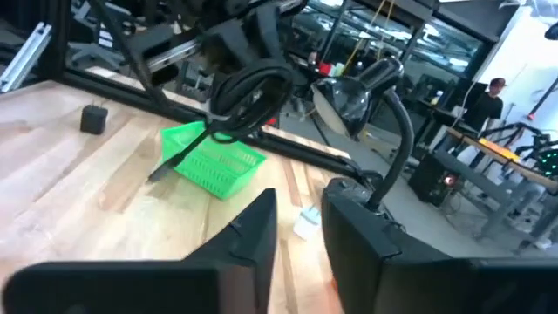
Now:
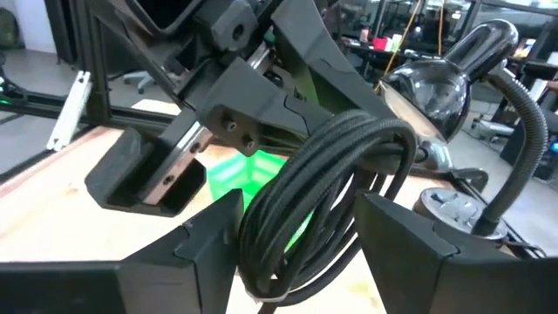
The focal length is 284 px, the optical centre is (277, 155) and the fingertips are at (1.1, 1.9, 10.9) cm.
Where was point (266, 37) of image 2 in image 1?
[246, 17]
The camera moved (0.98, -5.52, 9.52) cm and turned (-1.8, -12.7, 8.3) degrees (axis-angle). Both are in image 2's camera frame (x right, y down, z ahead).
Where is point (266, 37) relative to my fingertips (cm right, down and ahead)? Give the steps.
Match in image 1: (246, 17)
Lens distortion: small, but the point shifts too little to triangulate reliably
Depth ≈ 13.1 cm
Right of the camera = (x - centre x) * depth / focal length = (266 - 277) * 13.1 / 284 = -0.5 cm
Down from the camera = (y - centre y) * depth / focal length = (37 - 155) * 13.1 / 284 = -5.4 cm
From the fingertips = (right, down, depth) - fingertips = (-0.5, -5.4, 13.1) - (1.1, 1.9, 10.9) = (-1.6, -7.3, 2.2) cm
Between the fingers? no
